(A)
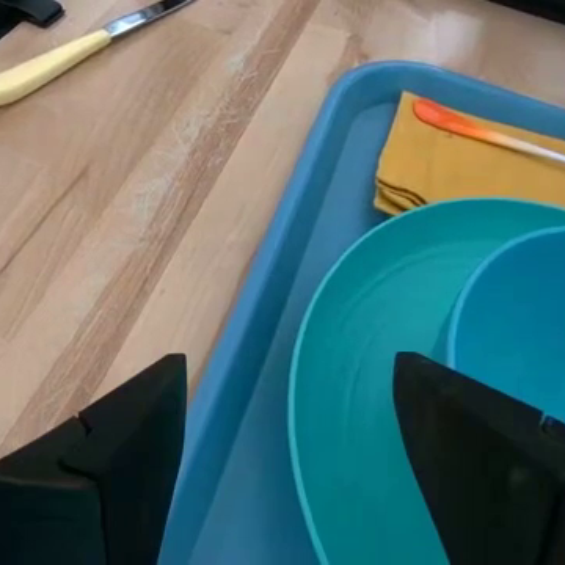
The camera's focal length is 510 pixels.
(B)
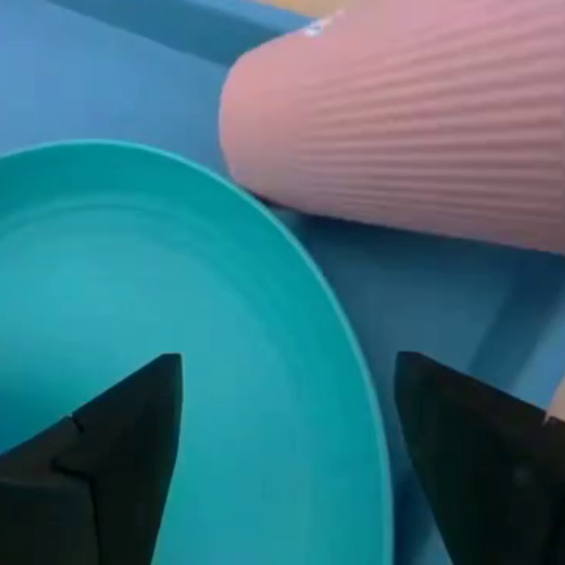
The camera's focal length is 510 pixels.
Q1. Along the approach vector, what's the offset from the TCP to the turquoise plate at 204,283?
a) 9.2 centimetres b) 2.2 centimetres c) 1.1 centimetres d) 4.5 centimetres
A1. a

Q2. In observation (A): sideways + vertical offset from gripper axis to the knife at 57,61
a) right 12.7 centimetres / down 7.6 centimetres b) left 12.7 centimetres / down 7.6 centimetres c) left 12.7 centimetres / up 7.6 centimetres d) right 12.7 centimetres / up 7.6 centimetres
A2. c

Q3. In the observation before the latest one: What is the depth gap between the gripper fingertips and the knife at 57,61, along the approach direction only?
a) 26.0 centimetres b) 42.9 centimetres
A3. a

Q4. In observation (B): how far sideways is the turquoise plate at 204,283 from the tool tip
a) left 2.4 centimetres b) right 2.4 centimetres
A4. a

